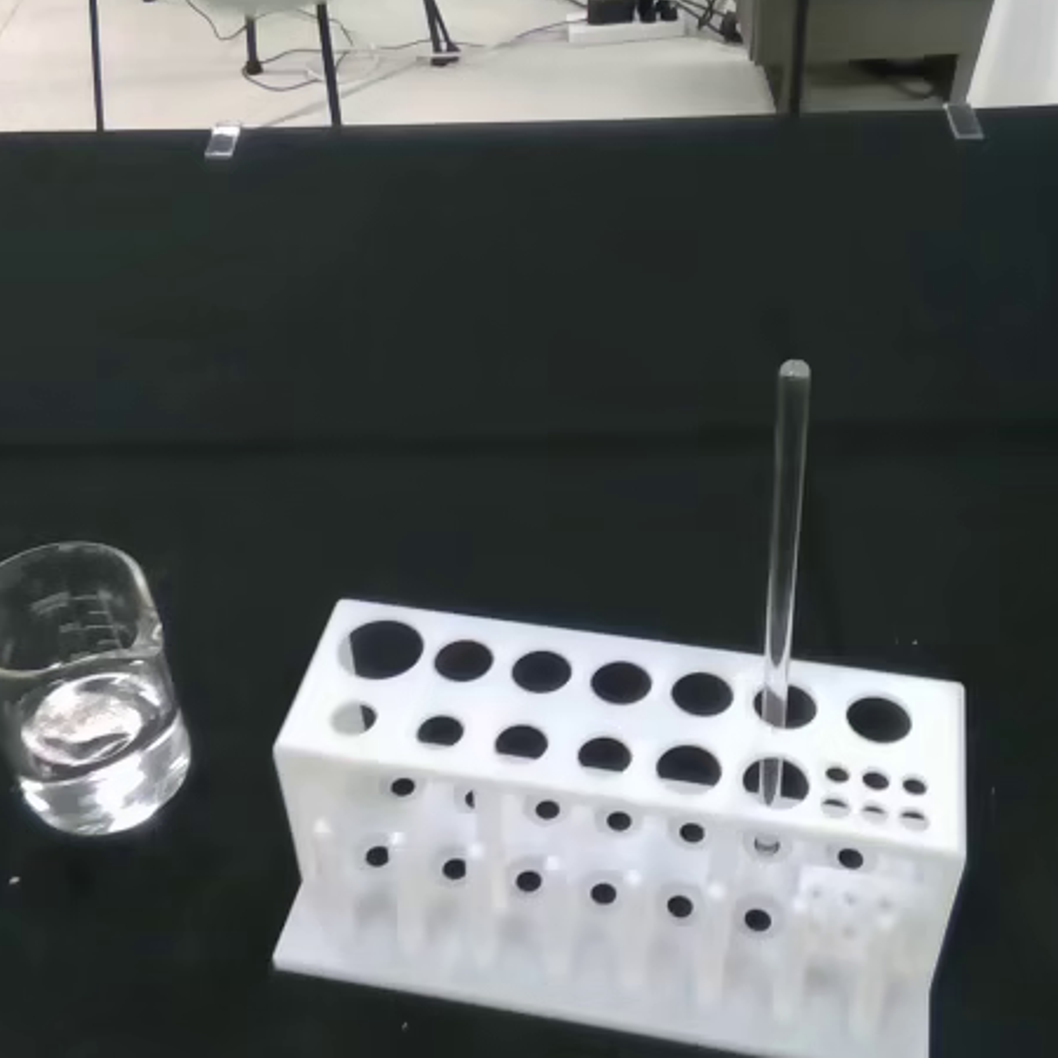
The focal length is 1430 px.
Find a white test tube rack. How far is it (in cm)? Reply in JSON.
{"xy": [621, 835], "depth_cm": 54.9}
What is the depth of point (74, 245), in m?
0.884
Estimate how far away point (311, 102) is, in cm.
252.6
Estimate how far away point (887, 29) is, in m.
2.300
